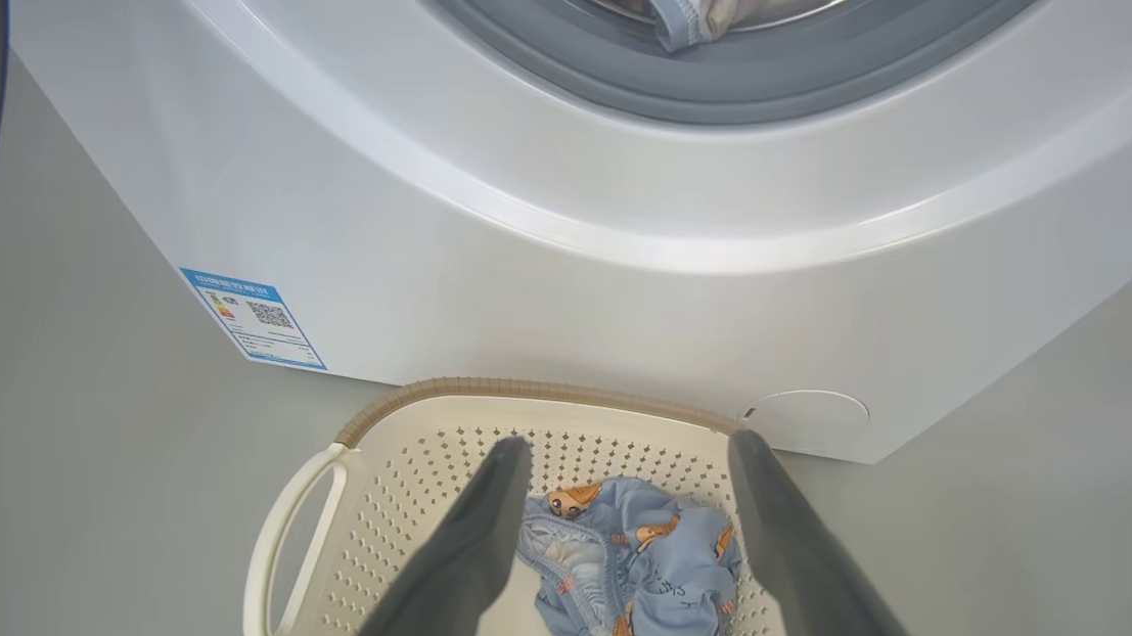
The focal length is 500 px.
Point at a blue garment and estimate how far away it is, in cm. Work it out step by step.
Position in the image: (644, 583)
Edge pixels: (535, 605), (734, 605)
Span in pixels = 734 - 535 = 199 px
Real span ≈ 14.7 cm
Distance from the camera = focal length × real span / span in pixels = 500 × 14.7 / 199 = 36.9 cm
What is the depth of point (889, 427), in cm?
44.7
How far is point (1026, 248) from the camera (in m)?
0.270
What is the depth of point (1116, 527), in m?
0.524
